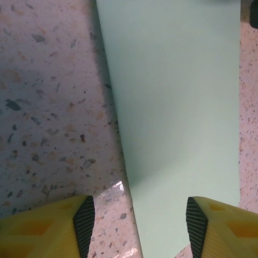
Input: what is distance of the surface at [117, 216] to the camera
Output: around 4.2 inches
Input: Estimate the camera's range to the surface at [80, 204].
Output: around 3.1 inches
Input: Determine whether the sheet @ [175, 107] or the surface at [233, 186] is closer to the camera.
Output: the sheet @ [175, 107]
